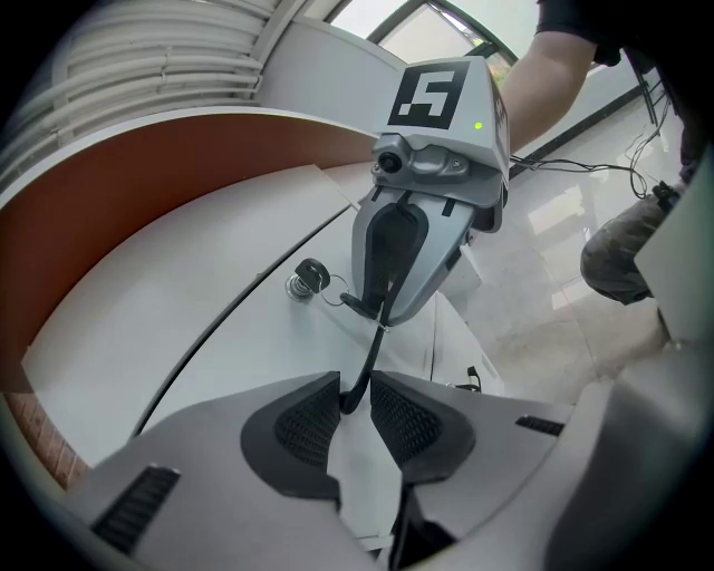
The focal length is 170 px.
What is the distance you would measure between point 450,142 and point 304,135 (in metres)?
0.14

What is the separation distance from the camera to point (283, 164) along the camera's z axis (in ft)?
0.48

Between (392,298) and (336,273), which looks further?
(336,273)

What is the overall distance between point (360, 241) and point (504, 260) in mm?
948

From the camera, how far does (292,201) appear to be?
0.16 m

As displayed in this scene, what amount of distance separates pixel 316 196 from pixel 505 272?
90.2cm

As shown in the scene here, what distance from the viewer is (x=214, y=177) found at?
86 millimetres

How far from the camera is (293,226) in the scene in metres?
0.15

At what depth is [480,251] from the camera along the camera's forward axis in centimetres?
91.9

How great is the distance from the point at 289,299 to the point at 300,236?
0.07 m

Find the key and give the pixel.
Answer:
(307, 276)

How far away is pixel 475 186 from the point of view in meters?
0.09

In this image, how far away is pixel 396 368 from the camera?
166 millimetres

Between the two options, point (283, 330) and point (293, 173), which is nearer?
point (283, 330)

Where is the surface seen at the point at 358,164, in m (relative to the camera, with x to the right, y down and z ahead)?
(0.003, -0.284, 0.347)

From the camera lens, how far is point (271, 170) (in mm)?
137

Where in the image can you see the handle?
[369,355]

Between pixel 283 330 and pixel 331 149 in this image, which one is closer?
pixel 283 330

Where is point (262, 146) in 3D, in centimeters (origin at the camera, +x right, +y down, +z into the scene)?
(-7.6, -11.2, 10.3)
